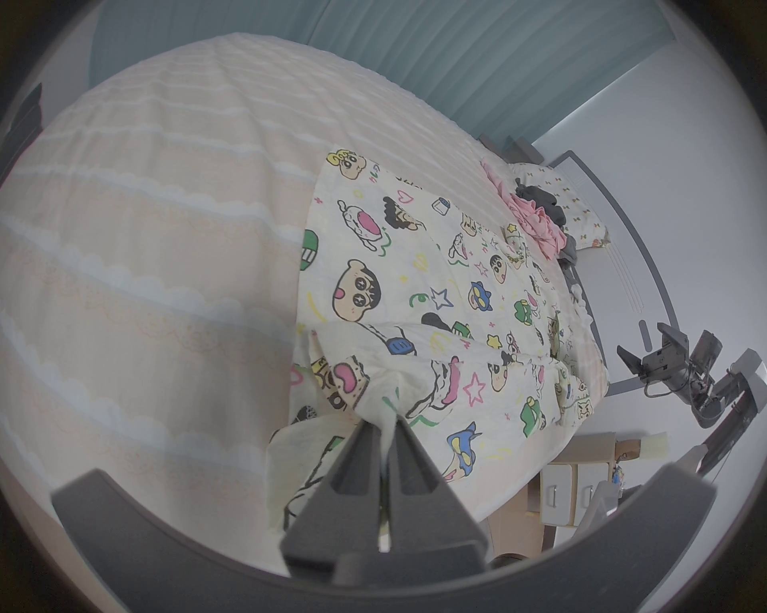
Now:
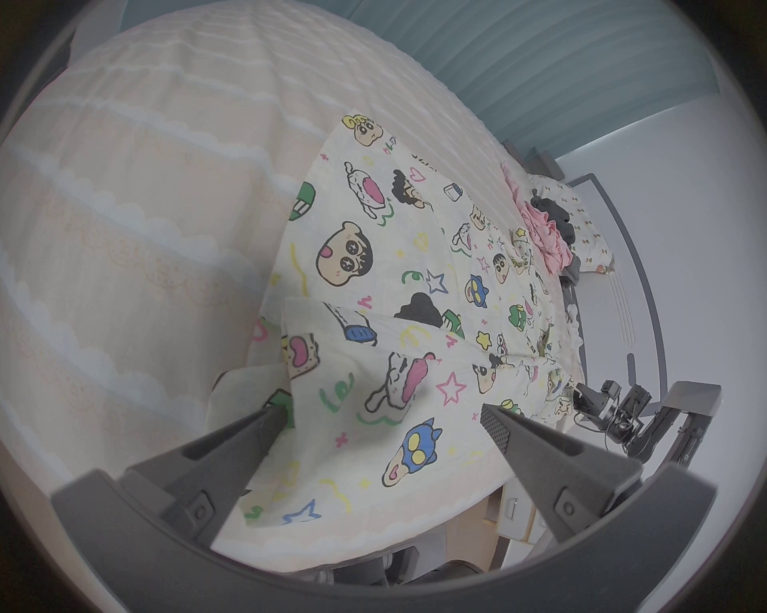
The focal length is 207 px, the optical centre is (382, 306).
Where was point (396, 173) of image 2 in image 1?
[385, 200]
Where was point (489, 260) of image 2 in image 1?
[486, 264]
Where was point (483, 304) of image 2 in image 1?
[488, 308]
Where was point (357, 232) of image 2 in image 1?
[362, 268]
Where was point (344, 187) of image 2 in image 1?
[342, 226]
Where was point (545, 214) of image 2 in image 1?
[532, 202]
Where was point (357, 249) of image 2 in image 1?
[365, 284]
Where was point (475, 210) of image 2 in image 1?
[464, 218]
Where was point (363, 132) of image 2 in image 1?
[348, 166]
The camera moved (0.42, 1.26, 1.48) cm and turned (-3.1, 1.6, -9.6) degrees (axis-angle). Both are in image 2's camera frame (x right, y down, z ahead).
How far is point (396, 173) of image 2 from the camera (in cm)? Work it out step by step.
Match in image 1: (385, 200)
Lens distortion: too large to triangulate
Depth by eye ≈ 19.5 cm
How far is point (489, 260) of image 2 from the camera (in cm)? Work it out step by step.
Match in image 1: (486, 264)
Lens distortion: too large to triangulate
Depth by eye ≈ 27.3 cm
